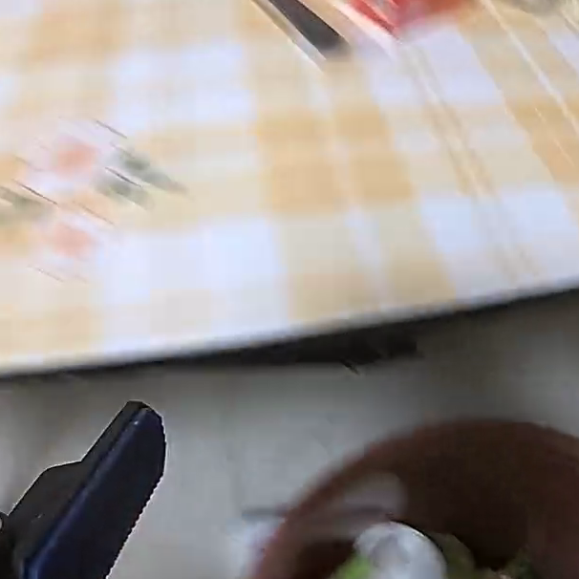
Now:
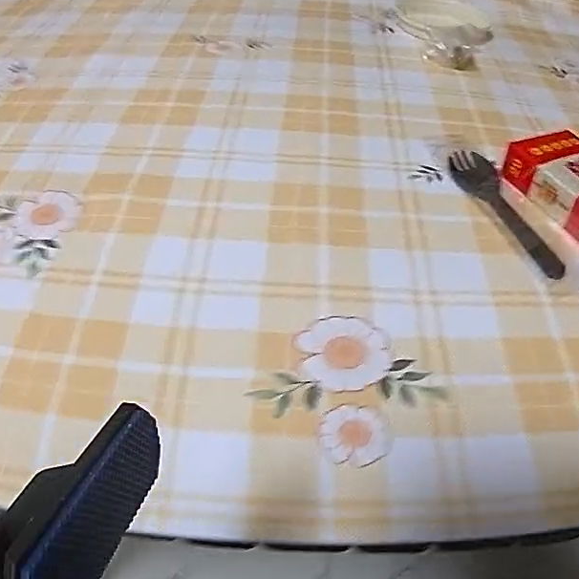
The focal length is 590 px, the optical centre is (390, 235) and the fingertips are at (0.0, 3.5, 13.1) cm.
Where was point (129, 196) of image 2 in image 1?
out of view
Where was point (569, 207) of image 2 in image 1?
out of view
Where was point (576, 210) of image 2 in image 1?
out of view
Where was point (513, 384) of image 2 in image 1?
[266, 169]
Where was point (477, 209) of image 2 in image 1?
[250, 1]
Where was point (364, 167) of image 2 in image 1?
out of view
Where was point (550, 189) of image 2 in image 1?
out of view
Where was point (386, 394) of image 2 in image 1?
[120, 198]
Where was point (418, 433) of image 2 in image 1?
[145, 232]
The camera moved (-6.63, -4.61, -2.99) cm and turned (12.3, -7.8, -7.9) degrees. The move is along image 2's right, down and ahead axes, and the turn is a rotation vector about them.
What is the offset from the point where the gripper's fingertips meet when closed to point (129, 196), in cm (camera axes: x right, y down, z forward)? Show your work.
Match in image 1: out of view, so can't triangulate
Estimated depth ≈ 28.8 cm
Right of the camera ≈ -13.7 cm
Down from the camera ≈ -2.1 cm
Offset = (right, down, depth) − fingertips = (-13.7, -2.1, 28.8) − (0.0, 3.5, 13.1) = (-13.7, -5.6, 15.7) cm
Between the fingers? no
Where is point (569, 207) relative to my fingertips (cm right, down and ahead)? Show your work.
Match in image 1: out of view, so can't triangulate
Estimated depth ≈ 31.4 cm
Right of the camera ≈ 9.9 cm
Down from the camera ≈ -1.5 cm
Offset = (right, down, depth) − fingertips = (9.9, -1.5, 31.4) − (0.0, 3.5, 13.1) = (9.9, -5.0, 18.3) cm
Between the fingers? no
